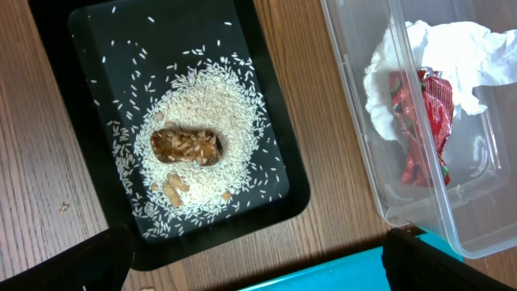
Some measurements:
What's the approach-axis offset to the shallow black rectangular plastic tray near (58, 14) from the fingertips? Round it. About 20 cm.
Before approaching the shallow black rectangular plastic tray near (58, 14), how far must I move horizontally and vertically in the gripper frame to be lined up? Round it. Left by 19 cm and up by 8 cm.
